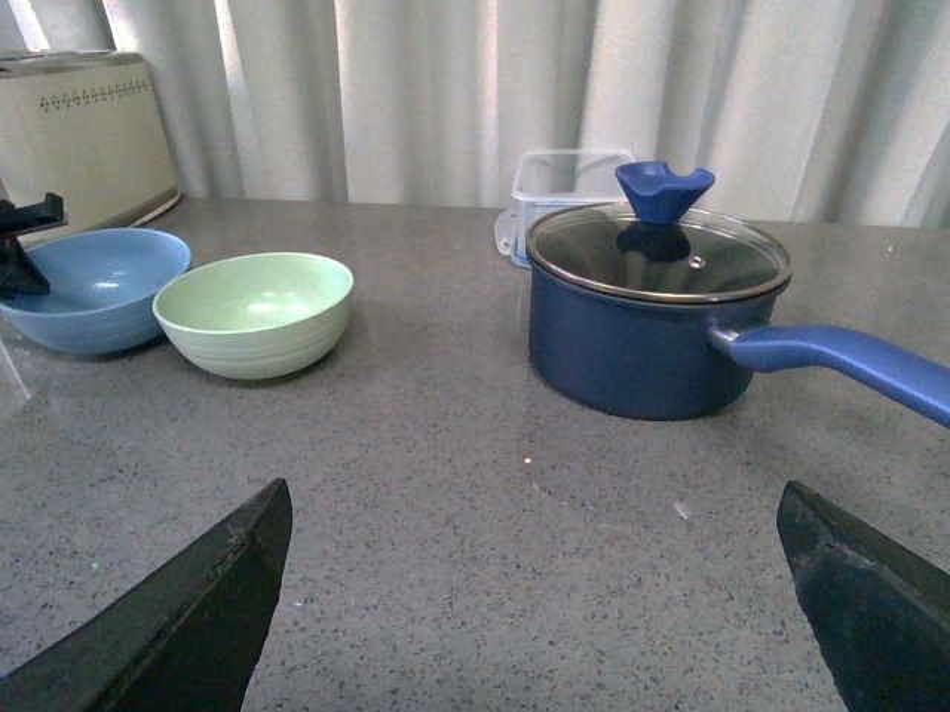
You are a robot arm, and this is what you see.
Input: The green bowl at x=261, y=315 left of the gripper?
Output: yep
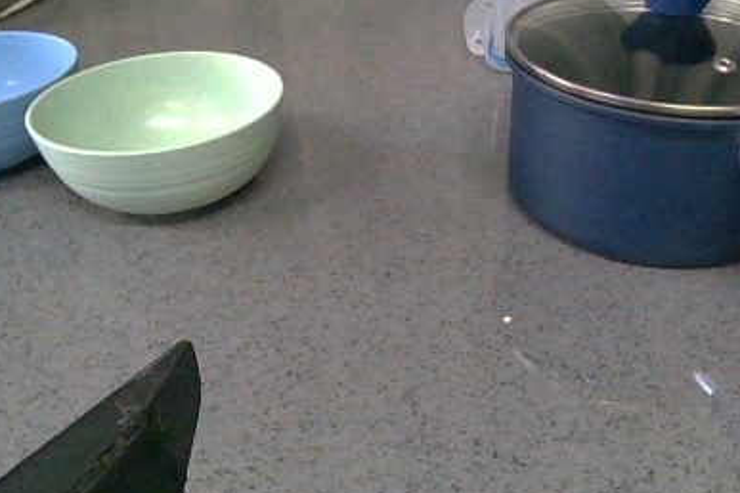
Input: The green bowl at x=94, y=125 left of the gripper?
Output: yep
